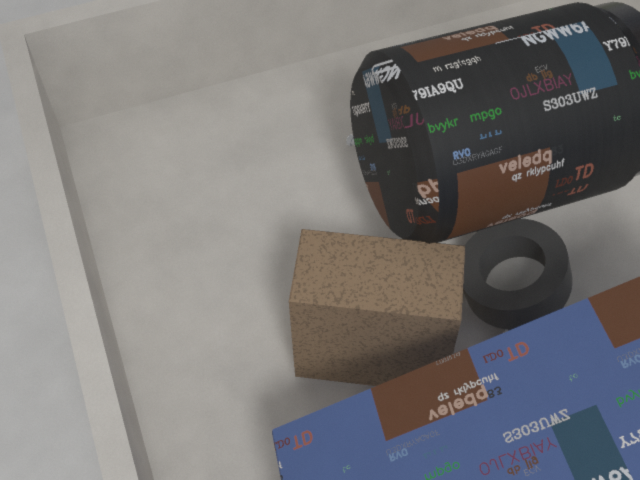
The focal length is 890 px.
Q: Along the viewing direction, how far away is the jar at 499,119? Tell me briefly.
A: 13.9in.
Q: I'd like the distance from the camera to the spot at 558,466. Tell me briefly.
A: Approximately 11.4in.
Q: The spot at 511,19 closer than 30in to the lens? True or false?
A: true
Q: From this vantage point, how far off is the box at 373,306? Answer in a sentence.
A: The camera is 14.3in from the box at 373,306.
Q: Please identify which of the spot at 309,61 and the spot at 427,194 is nearest the camera. Answer in a sentence.
A: The spot at 427,194 is closer.
Q: Depth of the spot at 229,80 from the viewer? Tell me briefly.
A: Roughly 21.1in from the viewpoint.
